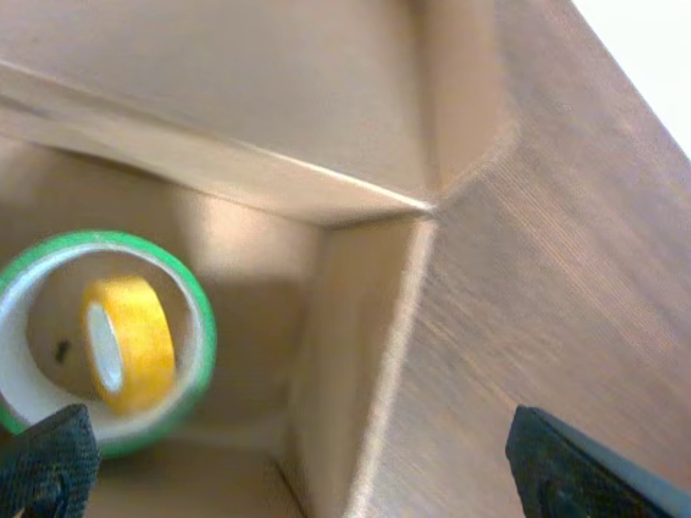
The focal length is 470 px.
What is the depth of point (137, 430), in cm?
19.1
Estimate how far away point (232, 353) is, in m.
0.252
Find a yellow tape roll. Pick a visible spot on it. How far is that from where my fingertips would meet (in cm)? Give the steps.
Where the fingertips would meet: pixel (304, 429), depth ≈ 9.5 cm
Yellow tape roll: pixel (128, 338), depth ≈ 20.1 cm
Forward = object depth - fingertip depth = 20.1 - 9.5 = 10.6 cm
Right of the fingertips ≈ -7.6 cm
Down from the fingertips ≈ 0.0 cm
Distance = sqrt(forward^2 + right^2 + down^2) = sqrt(10.6^2 + (-7.6)^2 + 0.0^2) = 13.0 cm
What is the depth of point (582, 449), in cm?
7.3
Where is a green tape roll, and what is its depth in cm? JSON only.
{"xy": [23, 396], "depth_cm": 19.3}
